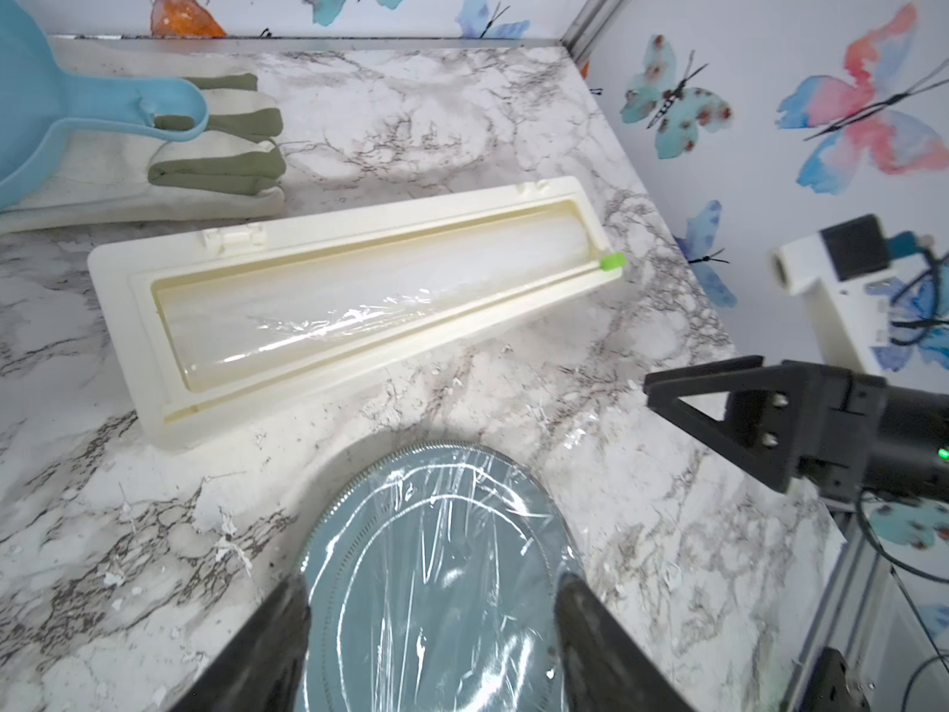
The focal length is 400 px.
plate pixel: (x=343, y=555)
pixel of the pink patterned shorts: not in view
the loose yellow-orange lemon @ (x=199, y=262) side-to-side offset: not visible
